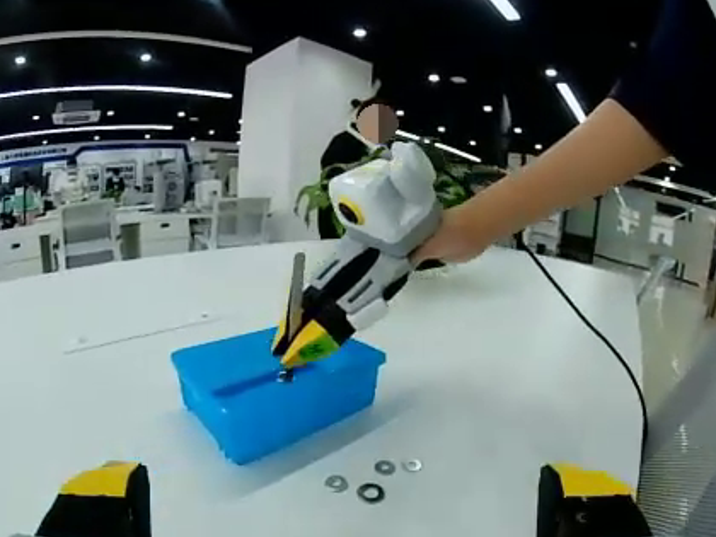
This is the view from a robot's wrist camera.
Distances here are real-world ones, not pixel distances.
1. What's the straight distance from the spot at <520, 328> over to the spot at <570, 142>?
0.404 m
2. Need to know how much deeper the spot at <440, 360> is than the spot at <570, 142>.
0.183 m
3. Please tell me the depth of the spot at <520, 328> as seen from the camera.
0.584 m
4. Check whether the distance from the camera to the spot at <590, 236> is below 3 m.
no
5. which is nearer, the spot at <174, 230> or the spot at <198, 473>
the spot at <198, 473>
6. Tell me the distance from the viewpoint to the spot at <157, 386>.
0.315 m
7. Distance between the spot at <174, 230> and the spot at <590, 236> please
5.729 m
